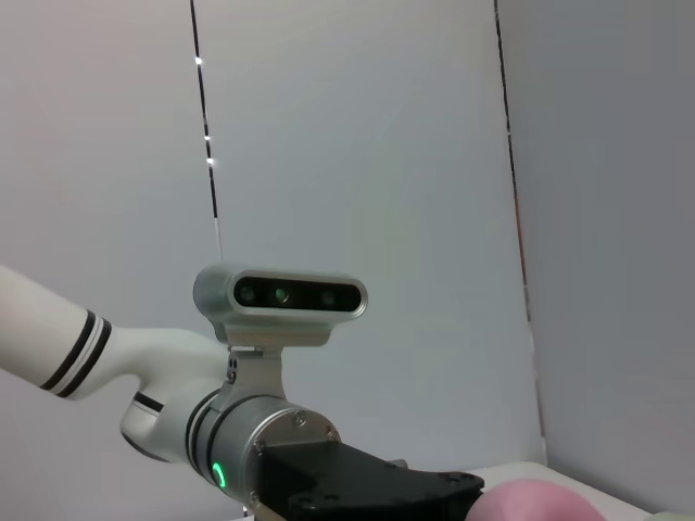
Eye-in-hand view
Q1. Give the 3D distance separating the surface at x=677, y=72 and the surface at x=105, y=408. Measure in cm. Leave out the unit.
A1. 69.5

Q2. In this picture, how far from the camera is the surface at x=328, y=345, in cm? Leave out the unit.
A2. 83.6

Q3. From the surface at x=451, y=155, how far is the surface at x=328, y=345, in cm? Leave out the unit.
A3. 29.9

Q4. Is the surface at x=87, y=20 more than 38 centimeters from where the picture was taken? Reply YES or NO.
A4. YES

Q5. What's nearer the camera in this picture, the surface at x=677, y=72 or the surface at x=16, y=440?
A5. surface at x=677, y=72

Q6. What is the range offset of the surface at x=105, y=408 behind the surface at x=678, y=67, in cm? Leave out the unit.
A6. 18.2

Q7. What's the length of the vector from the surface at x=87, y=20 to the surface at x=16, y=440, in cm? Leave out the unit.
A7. 48.9

